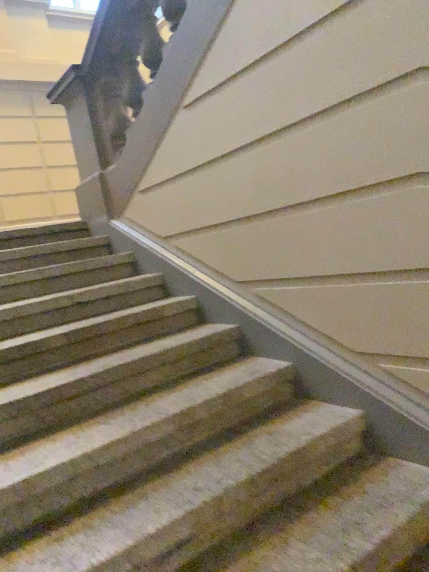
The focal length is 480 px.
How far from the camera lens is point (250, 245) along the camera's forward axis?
7.31 ft

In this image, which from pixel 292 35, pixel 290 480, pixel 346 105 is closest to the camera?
pixel 290 480

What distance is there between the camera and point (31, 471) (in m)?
1.44

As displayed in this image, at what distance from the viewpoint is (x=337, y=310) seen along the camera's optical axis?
187cm

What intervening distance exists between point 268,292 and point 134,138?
143cm

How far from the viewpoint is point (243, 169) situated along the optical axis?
217 cm

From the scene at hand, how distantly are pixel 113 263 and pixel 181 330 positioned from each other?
0.83 m

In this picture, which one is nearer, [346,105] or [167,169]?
[346,105]

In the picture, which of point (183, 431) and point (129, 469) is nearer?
point (129, 469)

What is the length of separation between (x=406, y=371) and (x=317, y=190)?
74 cm

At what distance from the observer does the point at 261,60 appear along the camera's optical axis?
6.37ft

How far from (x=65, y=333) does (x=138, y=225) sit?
111 cm

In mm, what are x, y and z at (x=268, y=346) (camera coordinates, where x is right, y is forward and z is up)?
(250, 2178, -304)

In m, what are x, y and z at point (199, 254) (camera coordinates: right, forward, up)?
(-0.08, 2.60, 0.14)

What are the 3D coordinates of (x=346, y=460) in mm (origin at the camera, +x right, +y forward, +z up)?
(479, 1720, -651)

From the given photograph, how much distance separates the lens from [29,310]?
2412mm

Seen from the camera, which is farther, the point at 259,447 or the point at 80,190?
the point at 80,190

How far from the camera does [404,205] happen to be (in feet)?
5.08

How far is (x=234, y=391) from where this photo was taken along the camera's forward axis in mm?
1832

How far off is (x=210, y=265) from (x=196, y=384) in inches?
28.9

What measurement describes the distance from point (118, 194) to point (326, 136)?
181 centimetres

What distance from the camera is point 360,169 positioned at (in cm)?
166

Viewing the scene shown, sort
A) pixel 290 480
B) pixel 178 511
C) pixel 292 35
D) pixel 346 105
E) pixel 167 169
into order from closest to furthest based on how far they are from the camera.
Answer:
pixel 178 511 → pixel 290 480 → pixel 346 105 → pixel 292 35 → pixel 167 169
